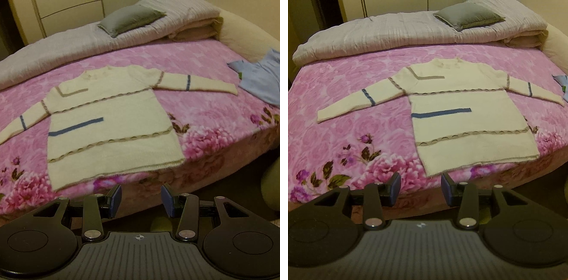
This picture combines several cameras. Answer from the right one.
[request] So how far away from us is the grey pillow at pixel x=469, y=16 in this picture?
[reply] 81.9 cm
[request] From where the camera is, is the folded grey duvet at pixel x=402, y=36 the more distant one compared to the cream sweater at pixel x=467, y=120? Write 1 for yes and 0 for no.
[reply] 1
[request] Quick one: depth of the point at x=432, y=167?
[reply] 46.1 cm
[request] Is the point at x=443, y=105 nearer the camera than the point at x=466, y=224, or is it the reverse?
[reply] the point at x=466, y=224
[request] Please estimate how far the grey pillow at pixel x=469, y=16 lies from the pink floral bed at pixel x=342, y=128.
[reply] 102.6 cm
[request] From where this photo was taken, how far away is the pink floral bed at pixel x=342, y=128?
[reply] 53.4 cm
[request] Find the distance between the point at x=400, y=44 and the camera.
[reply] 83.0 cm
